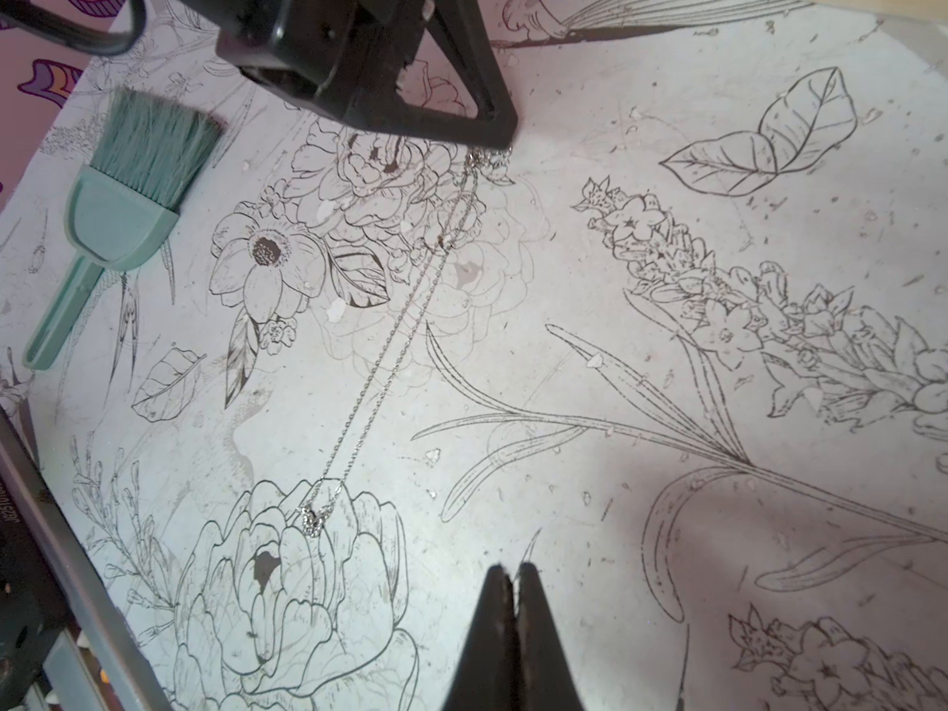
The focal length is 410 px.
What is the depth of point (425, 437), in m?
0.173
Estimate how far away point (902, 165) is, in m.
0.136
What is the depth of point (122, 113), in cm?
29.6
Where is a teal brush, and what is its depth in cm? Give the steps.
Pixel: (128, 190)
Opposite edges: (56, 356), (172, 101)
Apparent size = √((172 − 56)² + (356 − 101)²) = 280 px
True size ≈ 18.0 cm
Depth = focal length × true size ÷ apparent size = 410 × 18.0 ÷ 280 = 26.4 cm
